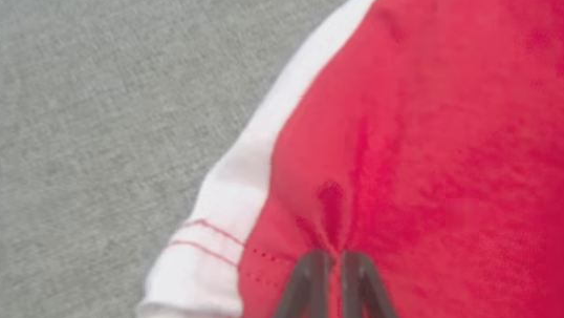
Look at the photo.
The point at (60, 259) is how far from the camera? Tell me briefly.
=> Looking through the camera, the point at (60, 259) is about 0.100 meters away.
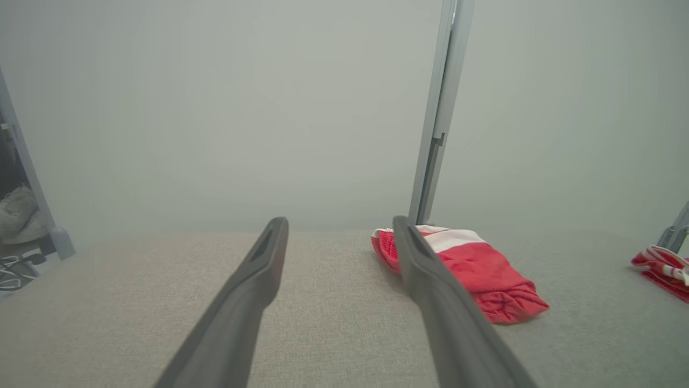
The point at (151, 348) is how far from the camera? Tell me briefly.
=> Looking through the camera, the point at (151, 348) is about 0.232 meters away.
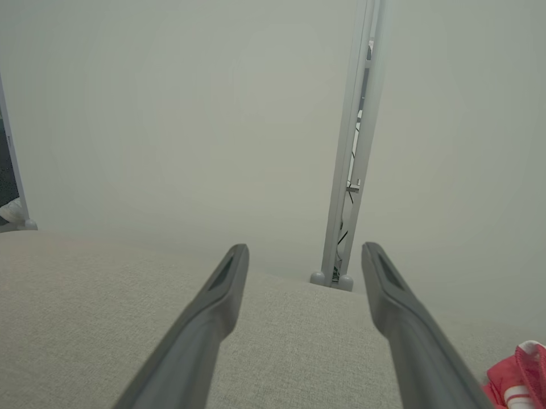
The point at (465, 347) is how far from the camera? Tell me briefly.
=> Looking through the camera, the point at (465, 347) is about 0.319 meters away.
